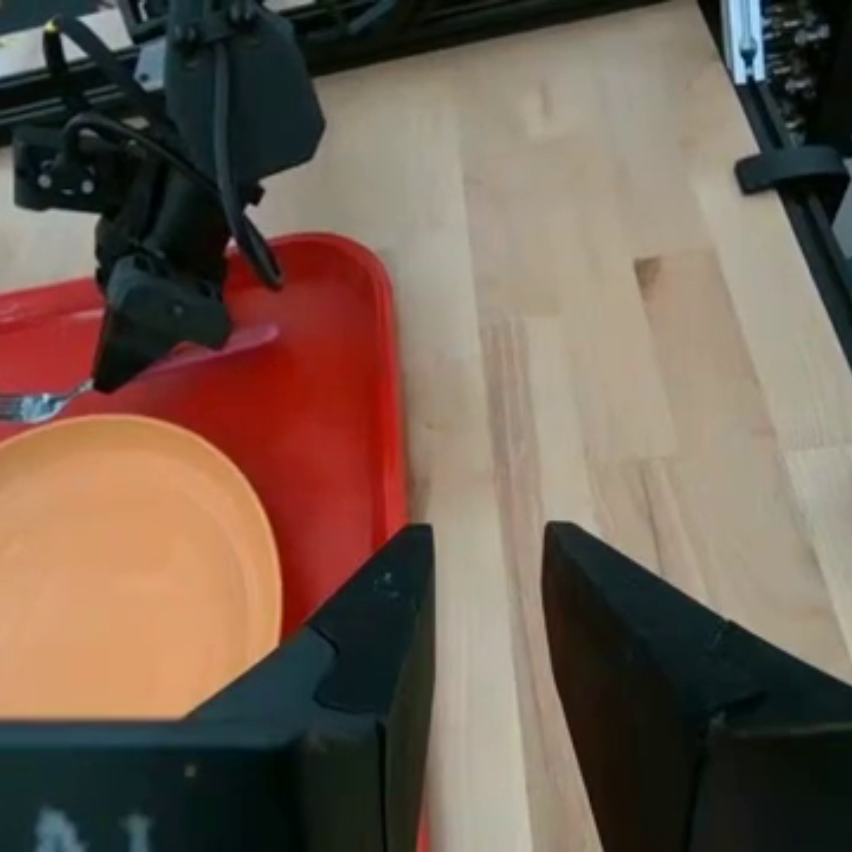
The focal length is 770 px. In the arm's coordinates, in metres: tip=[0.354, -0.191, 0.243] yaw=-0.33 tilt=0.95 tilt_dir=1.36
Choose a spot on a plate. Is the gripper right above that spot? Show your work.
Plate: pixel (62, 595)
Going straight down, the gripper lands at: (543, 815)
Gap right in the image ≈ -0.245 m
Gap up in the image ≈ 0.111 m
Image right, in the arm's axes = (cos(yaw), sin(yaw)) = (cos(-0.33), sin(-0.33)) = (0.946, -0.324)
Image up, in the arm's axes = (-sin(yaw), cos(yaw)) = (0.324, 0.946)
Move = gap right × image right + gap up × image up = -0.245 × (0.946, -0.324) + 0.111 × (0.324, 0.946) = (-0.196, 0.184) m
Goal = tip + move = (0.354, -0.191) + (-0.196, 0.184) = (0.158, -0.007) m
Length of the move = √((-0.196)² + 0.184²) = 0.269 m
Lined up (within 0.02 m)? 0.269 ≥ 0.02, so no
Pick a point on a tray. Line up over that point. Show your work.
Tray: pixel (294, 401)
Going straight down, the gripper lands at: (543, 815)
Gap right in the image ≈ -0.125 m
Gap up in the image ≈ 0.219 m
Image right, in the arm's axes = (cos(yaw), sin(yaw)) = (cos(-0.33), sin(-0.33)) = (0.946, -0.324)
Image up, in the arm's axes = (-sin(yaw), cos(yaw)) = (0.324, 0.946)
Move = gap right × image right + gap up × image up = -0.125 × (0.946, -0.324) + 0.219 × (0.324, 0.946) = (-0.047, 0.248) m
Goal = tip + move = (0.354, -0.191) + (-0.047, 0.248) = (0.307, 0.057) m
Length of the move = √((-0.047)² + 0.248²) = 0.252 m
Lined up before the move (within 0.02 m)? 0.252 ≥ 0.02, so no
